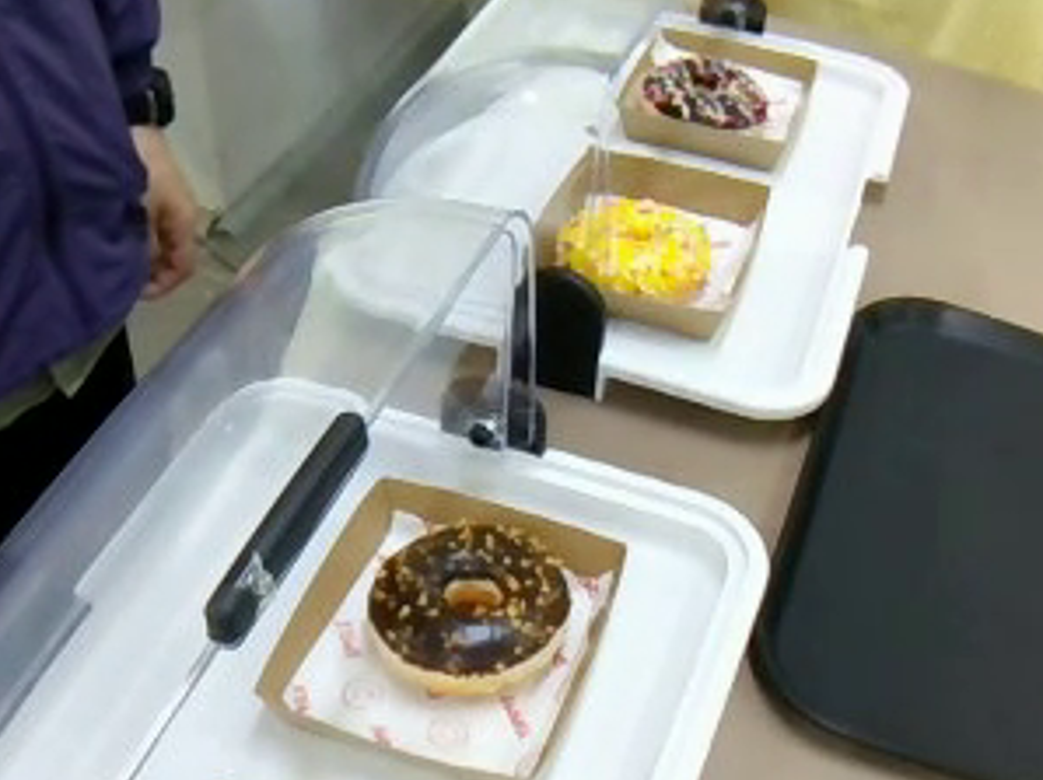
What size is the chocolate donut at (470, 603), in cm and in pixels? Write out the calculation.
Real size ≈ 9.1 cm
Edge pixels: (369, 608), (568, 608)
Apparent size = 568 − 369 = 199 px
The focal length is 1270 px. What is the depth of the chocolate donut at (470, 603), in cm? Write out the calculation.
Distance = focal length × real size / apparent size = 1270 × 9.1 / 199 = 58.1 cm
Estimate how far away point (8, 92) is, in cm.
62.9
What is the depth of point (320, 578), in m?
0.596
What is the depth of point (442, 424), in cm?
66.2
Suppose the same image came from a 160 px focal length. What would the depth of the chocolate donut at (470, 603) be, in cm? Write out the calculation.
Distance = focal length × real size / apparent size = 160 × 9.1 / 199 = 7.3 cm
